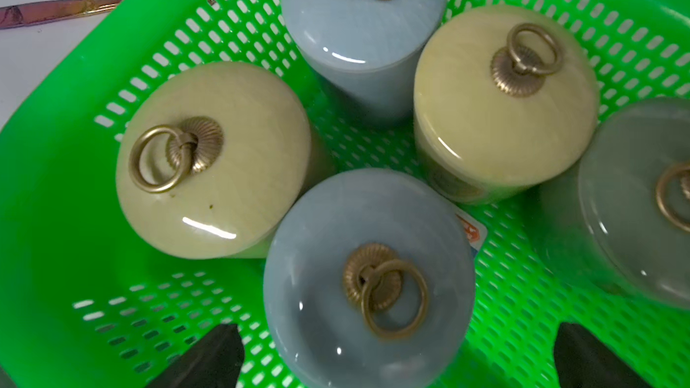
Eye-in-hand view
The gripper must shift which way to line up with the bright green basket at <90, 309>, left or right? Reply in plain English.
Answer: The side of the gripper that the bright green basket at <90, 309> is on is the left.
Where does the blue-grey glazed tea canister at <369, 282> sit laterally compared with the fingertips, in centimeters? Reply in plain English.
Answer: To line the gripper up with the blue-grey glazed tea canister at <369, 282>, it needs to move 0.9 centimetres to the left.
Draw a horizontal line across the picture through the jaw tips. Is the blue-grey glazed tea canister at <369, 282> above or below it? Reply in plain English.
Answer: The blue-grey glazed tea canister at <369, 282> appears above the jaw tips in the picture.
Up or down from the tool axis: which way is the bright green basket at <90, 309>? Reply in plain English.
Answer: In the tool frame, pointing straight at the bright green basket at <90, 309> requires the gripper to move down.
